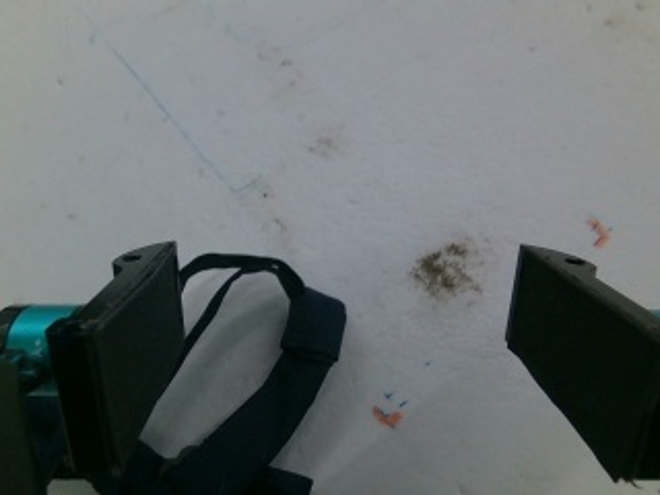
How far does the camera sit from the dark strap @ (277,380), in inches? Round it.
6 inches
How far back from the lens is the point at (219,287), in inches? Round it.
7 inches
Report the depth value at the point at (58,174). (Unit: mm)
198 millimeters
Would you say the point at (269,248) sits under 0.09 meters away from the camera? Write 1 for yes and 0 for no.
0
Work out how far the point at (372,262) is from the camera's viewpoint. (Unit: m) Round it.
0.17 meters
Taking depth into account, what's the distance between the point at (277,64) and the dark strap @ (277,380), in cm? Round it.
15 centimeters
